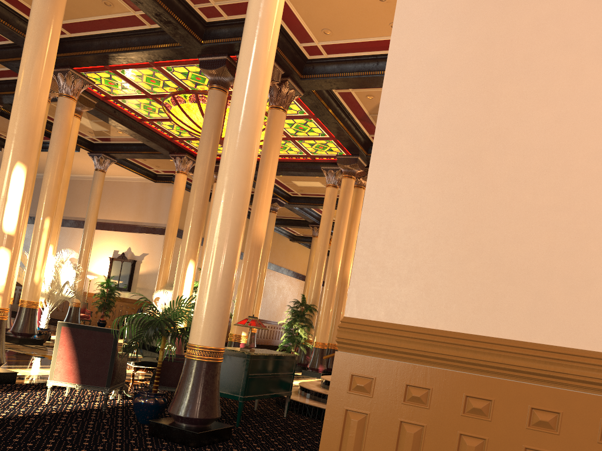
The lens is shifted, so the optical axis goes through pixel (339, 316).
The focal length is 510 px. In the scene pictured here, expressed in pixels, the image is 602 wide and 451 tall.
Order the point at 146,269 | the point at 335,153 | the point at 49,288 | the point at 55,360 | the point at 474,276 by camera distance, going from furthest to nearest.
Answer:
the point at 146,269
the point at 335,153
the point at 49,288
the point at 55,360
the point at 474,276

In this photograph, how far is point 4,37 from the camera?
1044cm

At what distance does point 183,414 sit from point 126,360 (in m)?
1.66

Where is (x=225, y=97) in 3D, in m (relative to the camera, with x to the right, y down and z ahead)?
(-2.22, -4.09, 9.55)

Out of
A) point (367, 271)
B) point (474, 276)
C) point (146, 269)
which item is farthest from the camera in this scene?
point (146, 269)

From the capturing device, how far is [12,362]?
8.06 metres

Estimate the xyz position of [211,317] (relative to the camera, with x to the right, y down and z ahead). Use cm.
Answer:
(-125, 1, 491)

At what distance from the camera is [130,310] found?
807 inches

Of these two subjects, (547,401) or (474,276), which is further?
(474,276)

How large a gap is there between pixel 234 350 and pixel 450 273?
3.77m

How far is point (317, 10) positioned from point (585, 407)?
7.87 meters

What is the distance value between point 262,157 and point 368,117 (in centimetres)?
315

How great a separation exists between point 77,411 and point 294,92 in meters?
7.31

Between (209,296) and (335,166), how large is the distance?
10417 millimetres

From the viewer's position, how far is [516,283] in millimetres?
2597

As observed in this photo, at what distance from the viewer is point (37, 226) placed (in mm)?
10823

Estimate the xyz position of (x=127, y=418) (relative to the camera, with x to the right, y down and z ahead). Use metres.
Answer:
(-2.27, 1.09, 5.47)

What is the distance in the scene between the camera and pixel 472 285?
268cm

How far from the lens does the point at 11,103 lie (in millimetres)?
13408

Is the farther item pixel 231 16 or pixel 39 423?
pixel 231 16

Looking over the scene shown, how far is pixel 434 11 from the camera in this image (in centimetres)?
290

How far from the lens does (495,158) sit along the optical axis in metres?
2.70

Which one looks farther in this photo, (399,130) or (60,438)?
(60,438)
